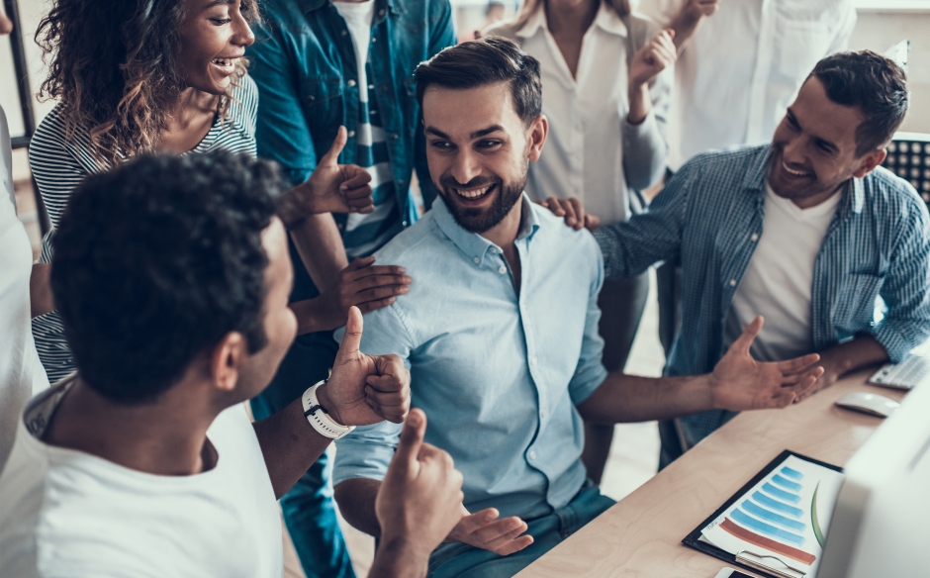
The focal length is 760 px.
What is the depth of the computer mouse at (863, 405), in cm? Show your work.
Opposite edges: (842, 397), (895, 410)
True size ≈ 10.7 cm
Size in pixels = √((895 − 842)² + (410 − 397)²) = 55 px
Depth = focal length × true size / size in pixels = 760 × 10.7 / 55 = 147.9 cm
